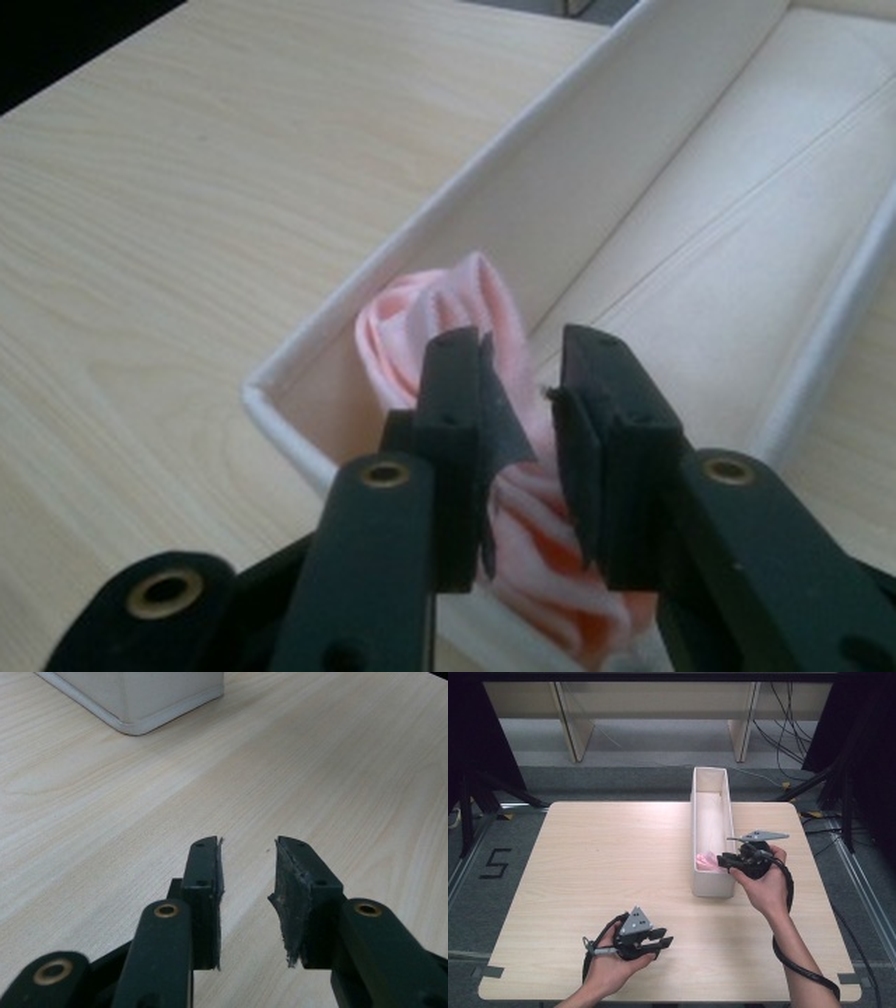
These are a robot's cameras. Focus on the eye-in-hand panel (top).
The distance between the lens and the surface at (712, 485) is 6.6 centimetres.
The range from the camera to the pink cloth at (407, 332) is 13.1 centimetres.
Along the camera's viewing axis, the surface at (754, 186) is 27.0 centimetres out.
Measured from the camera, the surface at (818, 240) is 24.7 centimetres away.
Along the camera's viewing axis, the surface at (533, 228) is 21.2 centimetres out.
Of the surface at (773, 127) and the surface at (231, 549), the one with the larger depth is the surface at (773, 127).
